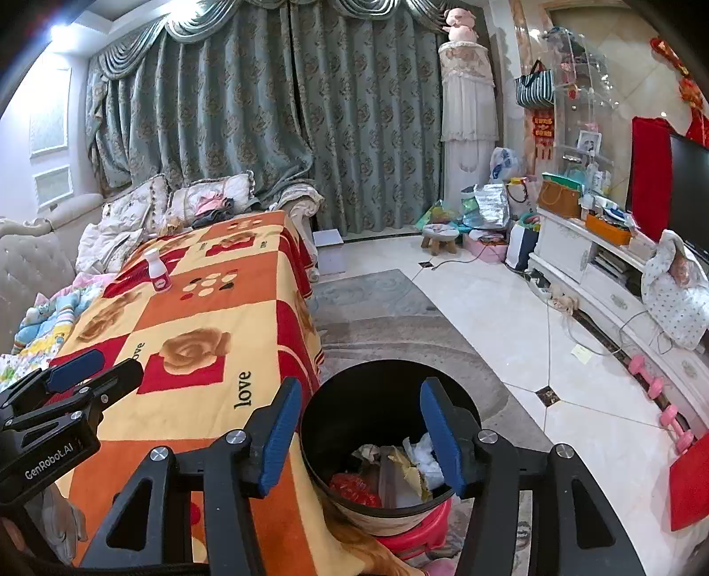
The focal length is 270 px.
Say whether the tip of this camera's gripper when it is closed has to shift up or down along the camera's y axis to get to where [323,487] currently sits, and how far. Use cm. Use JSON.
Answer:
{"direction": "down", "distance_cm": 12.4}

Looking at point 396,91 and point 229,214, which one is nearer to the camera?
point 229,214

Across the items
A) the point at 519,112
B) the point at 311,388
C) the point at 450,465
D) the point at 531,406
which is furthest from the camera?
the point at 519,112

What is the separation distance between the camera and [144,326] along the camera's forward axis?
1.422 ft

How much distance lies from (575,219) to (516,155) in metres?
0.821

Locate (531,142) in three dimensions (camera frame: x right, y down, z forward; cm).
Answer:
(131.0, -129.2, 142.7)

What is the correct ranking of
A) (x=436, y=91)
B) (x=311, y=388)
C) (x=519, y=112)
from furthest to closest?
(x=436, y=91) → (x=519, y=112) → (x=311, y=388)

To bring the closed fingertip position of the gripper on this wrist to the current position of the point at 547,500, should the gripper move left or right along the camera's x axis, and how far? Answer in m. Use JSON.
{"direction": "right", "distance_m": 0.054}

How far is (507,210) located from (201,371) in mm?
2016

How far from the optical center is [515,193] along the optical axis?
1549 millimetres

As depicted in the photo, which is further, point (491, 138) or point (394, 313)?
point (491, 138)

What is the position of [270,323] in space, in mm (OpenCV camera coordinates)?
(-136, 13, 418)

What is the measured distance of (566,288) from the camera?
1.205 m

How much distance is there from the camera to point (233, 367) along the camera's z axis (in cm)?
33.7

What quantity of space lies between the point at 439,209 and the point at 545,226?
0.869m

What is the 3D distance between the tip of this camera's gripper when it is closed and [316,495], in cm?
16.4

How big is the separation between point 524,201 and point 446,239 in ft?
2.162

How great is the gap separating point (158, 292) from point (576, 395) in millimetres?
1398

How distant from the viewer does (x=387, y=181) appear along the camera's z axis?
2104 mm

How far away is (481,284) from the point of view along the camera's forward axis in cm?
146.8

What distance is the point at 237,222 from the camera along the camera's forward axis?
102.7 centimetres

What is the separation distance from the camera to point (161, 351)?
0.369m

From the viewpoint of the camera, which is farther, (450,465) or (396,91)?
(396,91)

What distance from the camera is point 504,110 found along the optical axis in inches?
62.02

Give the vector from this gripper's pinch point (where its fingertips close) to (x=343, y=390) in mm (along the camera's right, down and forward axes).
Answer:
(-18, 61, 218)

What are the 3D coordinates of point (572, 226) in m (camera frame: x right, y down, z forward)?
(1.126, -0.464, 1.045)

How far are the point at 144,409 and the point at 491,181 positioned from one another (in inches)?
90.58
